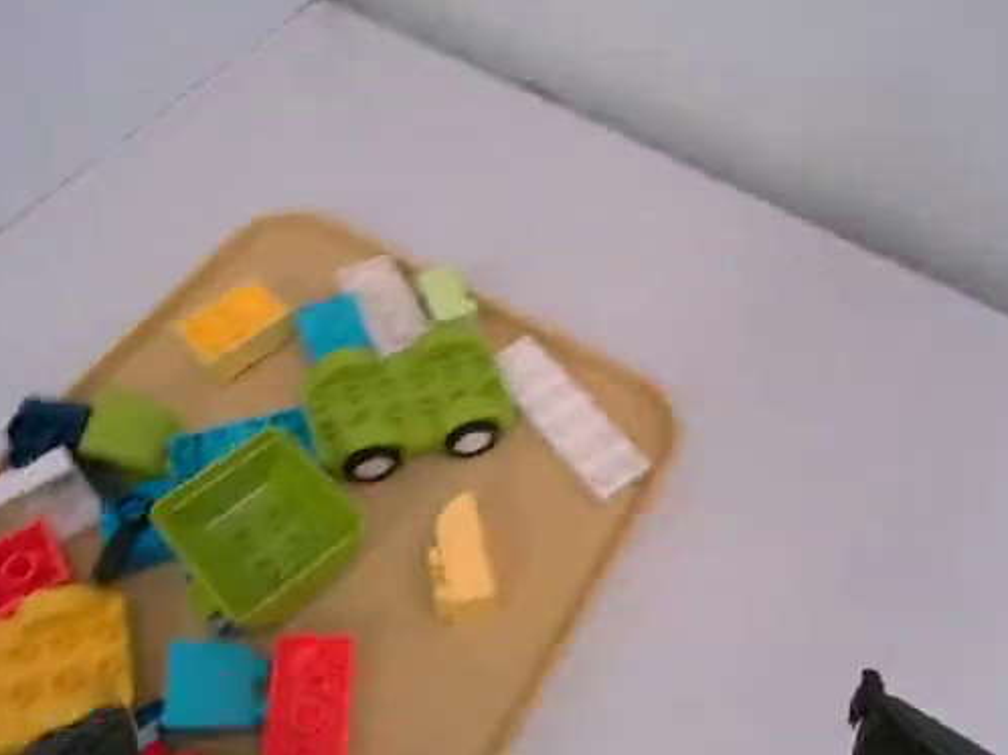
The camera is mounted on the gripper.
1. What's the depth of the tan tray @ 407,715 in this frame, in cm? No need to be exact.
Somewhere near 33 centimeters.
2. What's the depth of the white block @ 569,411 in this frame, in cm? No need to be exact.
Somewhere near 39 centimeters.
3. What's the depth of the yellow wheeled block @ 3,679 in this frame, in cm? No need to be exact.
Somewhere near 30 centimeters.
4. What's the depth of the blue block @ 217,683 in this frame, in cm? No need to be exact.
Somewhere near 30 centimeters.
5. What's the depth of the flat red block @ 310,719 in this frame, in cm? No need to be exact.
Somewhere near 31 centimeters.
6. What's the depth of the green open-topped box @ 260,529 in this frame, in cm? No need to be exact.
Somewhere near 34 centimeters.
